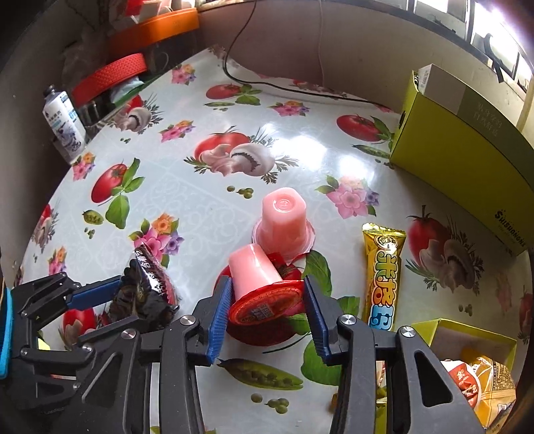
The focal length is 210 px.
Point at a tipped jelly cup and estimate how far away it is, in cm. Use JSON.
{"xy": [258, 285], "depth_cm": 10.6}
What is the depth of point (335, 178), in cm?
18.9
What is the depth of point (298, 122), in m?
0.24
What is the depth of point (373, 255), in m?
0.13
